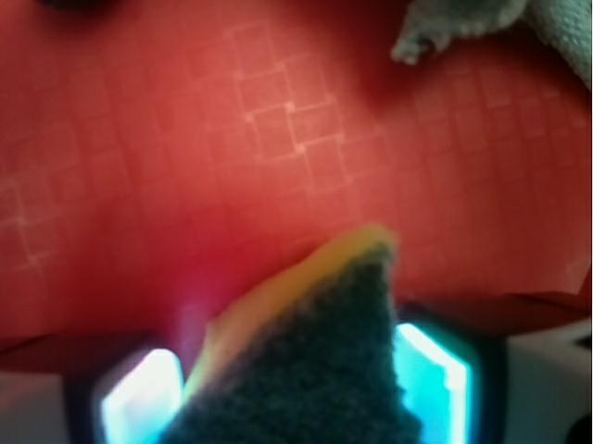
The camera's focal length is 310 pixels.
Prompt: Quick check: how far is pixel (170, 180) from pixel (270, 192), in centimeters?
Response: A string stretched from pixel (170, 180) to pixel (270, 192) would measure 2.1cm.

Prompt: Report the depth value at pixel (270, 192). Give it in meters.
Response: Measured from the camera, pixel (270, 192) is 0.065m away.

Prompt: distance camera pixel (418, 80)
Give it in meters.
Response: In this image, the depth of pixel (418, 80) is roughly 0.064m.

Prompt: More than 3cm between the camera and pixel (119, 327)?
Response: Yes.

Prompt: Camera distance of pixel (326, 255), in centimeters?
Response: In this image, the depth of pixel (326, 255) is roughly 6.3cm.

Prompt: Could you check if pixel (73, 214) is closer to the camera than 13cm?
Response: Yes.

